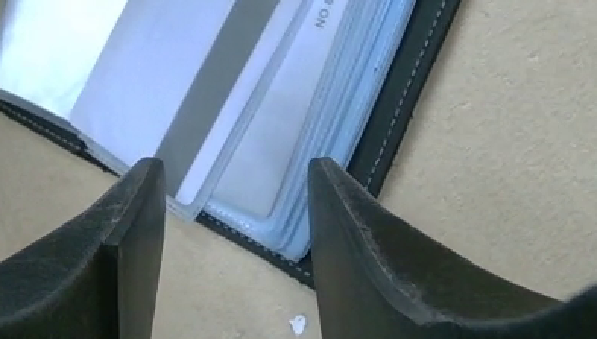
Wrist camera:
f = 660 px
What distance separates point x=135, y=104 from the camera, in centimetres?
=> 21.1 cm.
Please report the distance between the lens and the thin pale grey credit card at x=231, y=55. Give it in centimetres.
=> 20.1 cm.
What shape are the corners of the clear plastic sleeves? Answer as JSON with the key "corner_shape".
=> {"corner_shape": "rounded"}
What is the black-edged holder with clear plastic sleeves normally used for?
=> Holding cards
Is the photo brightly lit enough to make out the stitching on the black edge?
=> Yes, bright enough
Quick one: depth of point x=269, y=129, in centimetres?
=> 19.5 cm.
Point x=538, y=225 is how far from the camera, in centimetres?
=> 17.9 cm.
